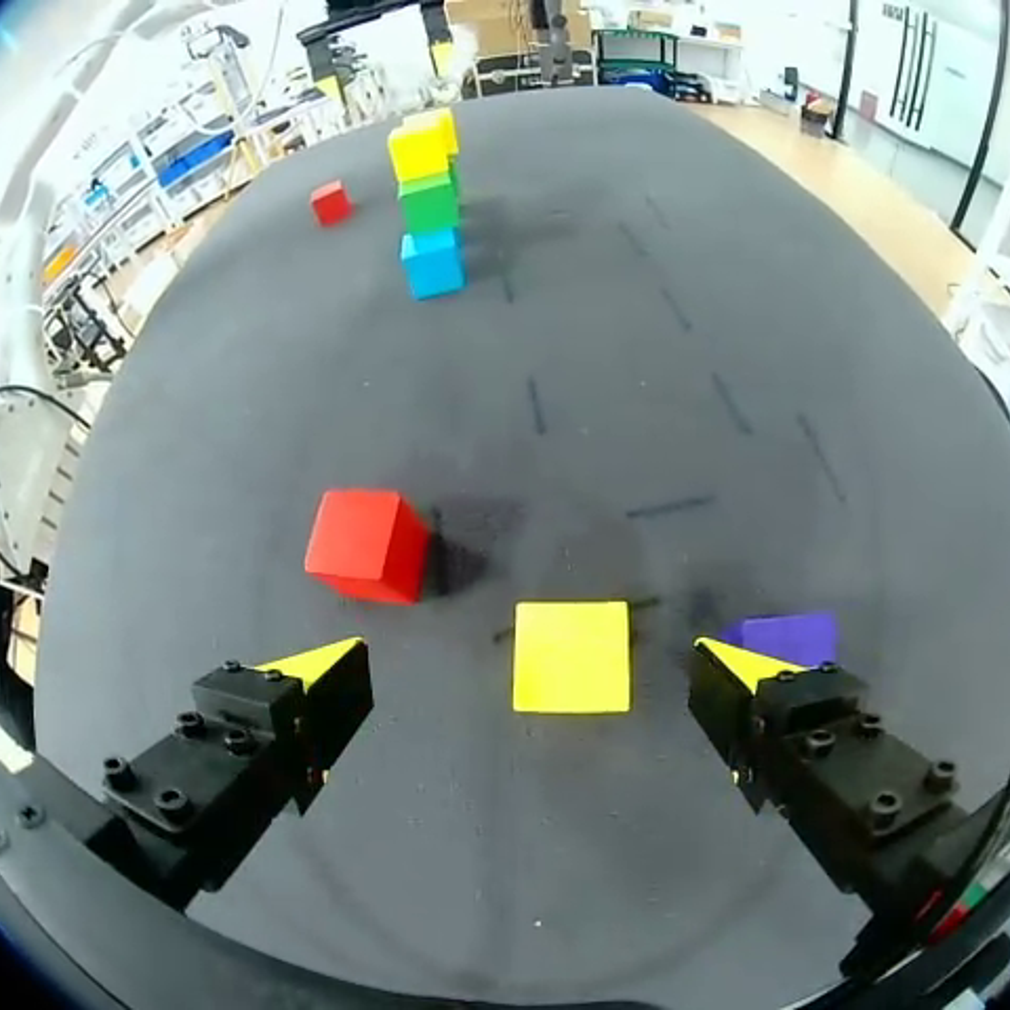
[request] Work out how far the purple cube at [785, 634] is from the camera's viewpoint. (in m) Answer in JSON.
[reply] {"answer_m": 0.106}
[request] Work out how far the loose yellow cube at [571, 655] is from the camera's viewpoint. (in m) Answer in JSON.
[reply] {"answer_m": 0.110}
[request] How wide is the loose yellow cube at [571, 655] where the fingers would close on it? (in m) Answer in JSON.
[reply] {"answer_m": 0.030}
